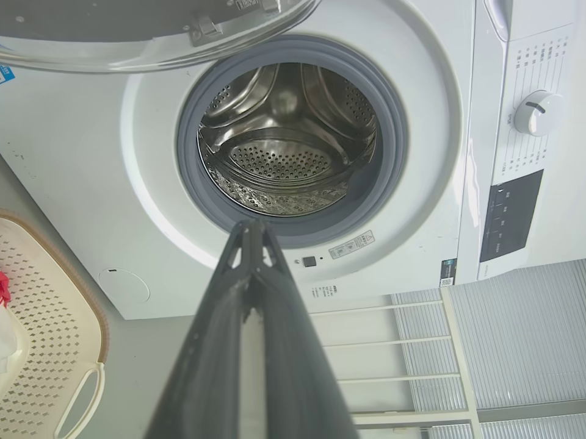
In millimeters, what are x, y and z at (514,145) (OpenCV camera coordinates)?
(311, -105, 447)

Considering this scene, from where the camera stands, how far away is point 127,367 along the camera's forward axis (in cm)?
69.0

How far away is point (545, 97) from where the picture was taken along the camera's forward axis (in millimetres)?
406

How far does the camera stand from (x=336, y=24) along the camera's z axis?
36.7 cm

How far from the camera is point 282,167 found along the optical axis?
53.0 centimetres

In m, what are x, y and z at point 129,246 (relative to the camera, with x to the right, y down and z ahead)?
(-0.313, 0.053, 0.542)

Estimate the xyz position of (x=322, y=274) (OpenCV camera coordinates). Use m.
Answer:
(0.055, 0.106, 0.589)

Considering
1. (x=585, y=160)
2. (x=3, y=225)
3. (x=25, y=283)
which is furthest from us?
(x=585, y=160)

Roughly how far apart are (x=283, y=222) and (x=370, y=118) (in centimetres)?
23.6

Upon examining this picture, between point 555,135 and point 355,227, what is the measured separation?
0.31 m

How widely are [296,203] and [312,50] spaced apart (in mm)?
254

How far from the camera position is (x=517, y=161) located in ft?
1.52

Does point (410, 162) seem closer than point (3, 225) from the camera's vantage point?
No

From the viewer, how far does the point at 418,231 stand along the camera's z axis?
1.702 ft

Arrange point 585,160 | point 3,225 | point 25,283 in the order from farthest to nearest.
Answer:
point 585,160 > point 25,283 > point 3,225

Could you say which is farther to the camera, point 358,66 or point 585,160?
point 585,160

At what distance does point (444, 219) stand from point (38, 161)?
26.44 inches

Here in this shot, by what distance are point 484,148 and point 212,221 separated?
0.43 m

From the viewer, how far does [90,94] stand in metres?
0.38

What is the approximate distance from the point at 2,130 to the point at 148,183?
9.55 inches

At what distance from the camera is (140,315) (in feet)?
2.17

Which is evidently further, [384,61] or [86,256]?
[86,256]

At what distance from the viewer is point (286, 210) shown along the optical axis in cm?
56.0
